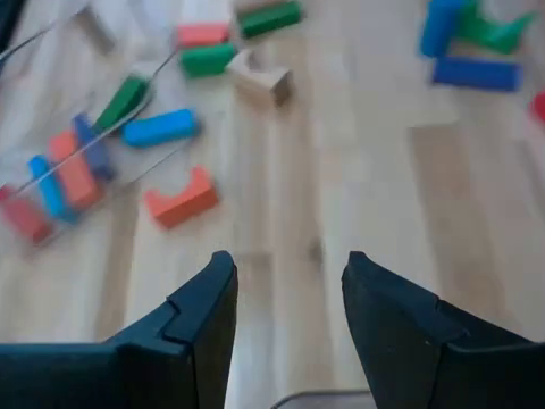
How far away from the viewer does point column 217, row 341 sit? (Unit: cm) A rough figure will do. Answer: 7 cm
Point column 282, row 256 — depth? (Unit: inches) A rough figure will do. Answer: 13 in
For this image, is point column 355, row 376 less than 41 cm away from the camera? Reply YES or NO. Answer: YES
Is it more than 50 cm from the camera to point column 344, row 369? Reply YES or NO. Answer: NO
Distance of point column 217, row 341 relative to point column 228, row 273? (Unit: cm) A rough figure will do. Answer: 2 cm
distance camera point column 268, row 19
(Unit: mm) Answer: 423 mm
